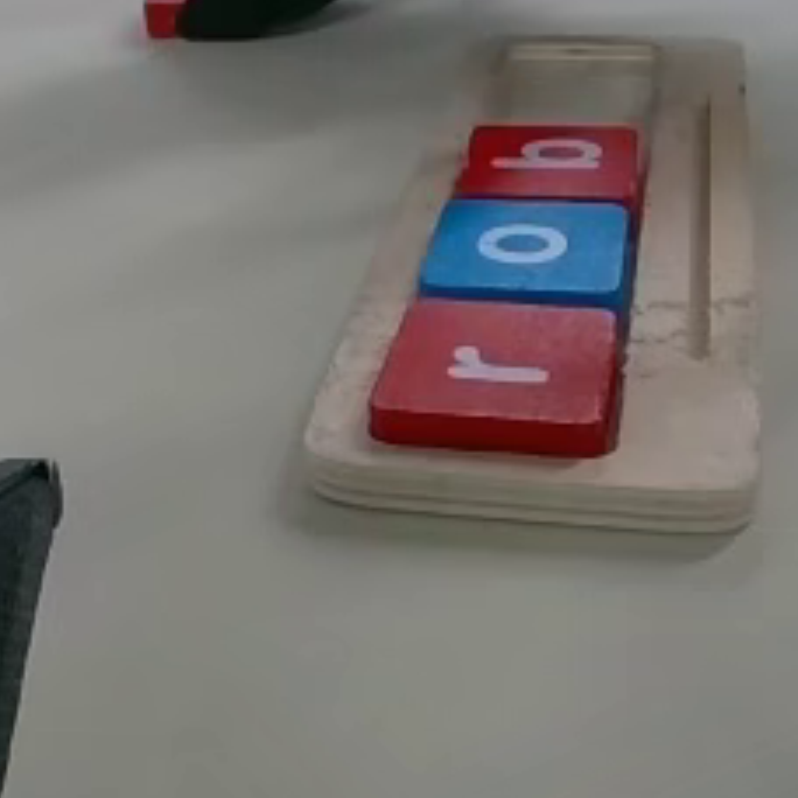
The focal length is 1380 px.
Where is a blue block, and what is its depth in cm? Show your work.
Location: (502, 250)
Edge pixels: (431, 242), (626, 259)
Span in pixels = sqrt((626 - 431)**2 + (259 - 242)**2) = 196 px
Physical span ~ 3.2 cm
Depth = focal length * physical span / span in pixels = 1380 * 3.2 / 196 = 22.5 cm
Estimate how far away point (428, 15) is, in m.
0.343
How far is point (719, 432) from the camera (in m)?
0.184
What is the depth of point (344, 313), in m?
0.231
